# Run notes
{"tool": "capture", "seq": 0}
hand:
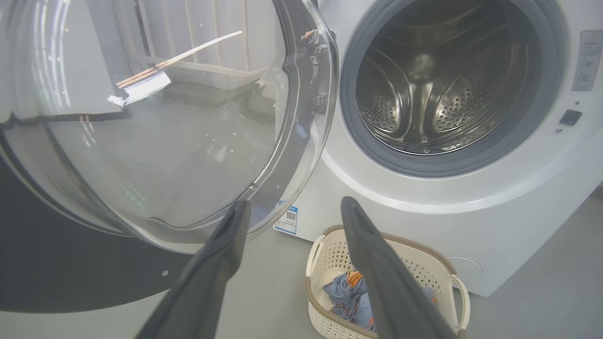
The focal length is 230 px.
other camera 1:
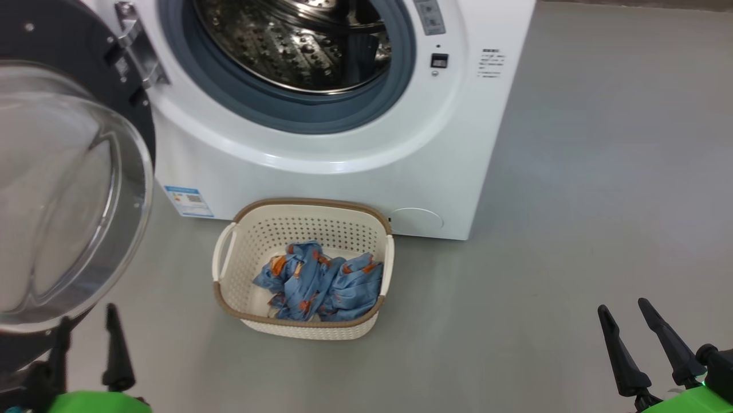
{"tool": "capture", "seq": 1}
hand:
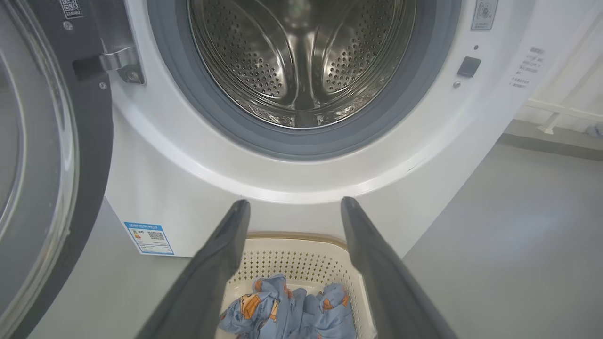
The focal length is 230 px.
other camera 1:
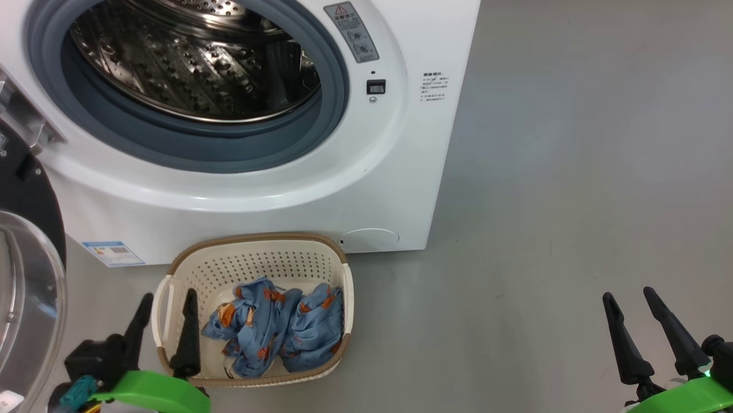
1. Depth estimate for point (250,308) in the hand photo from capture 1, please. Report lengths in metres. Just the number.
0.345
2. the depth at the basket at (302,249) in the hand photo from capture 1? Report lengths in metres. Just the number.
0.439
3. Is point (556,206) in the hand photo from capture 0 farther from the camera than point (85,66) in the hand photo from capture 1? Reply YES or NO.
YES
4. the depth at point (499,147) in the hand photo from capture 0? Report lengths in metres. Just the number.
0.369
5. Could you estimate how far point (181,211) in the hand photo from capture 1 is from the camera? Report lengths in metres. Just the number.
0.379
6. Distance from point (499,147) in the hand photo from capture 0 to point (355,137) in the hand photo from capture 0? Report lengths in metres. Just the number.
0.233
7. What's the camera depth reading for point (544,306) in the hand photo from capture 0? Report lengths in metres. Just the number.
0.525
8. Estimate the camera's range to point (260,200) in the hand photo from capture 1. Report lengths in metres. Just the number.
0.370
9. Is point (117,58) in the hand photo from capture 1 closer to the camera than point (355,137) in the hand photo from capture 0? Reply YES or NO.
YES
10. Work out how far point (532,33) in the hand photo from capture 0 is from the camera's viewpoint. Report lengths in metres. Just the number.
0.290
